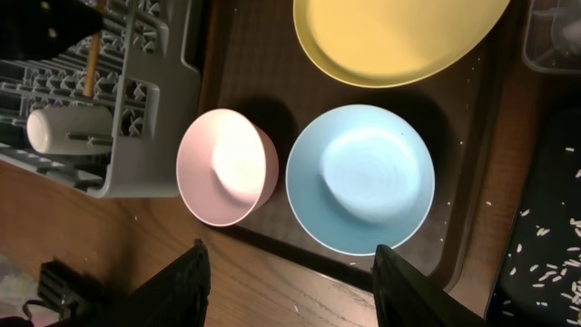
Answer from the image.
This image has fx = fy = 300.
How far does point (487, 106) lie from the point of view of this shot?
Seen from the camera, point (487, 106) lies at a depth of 232 millimeters.
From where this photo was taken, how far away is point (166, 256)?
Point (166, 256) has a depth from the camera of 404 millimeters.
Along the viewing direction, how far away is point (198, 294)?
Looking through the camera, point (198, 294) is about 84 millimeters away.
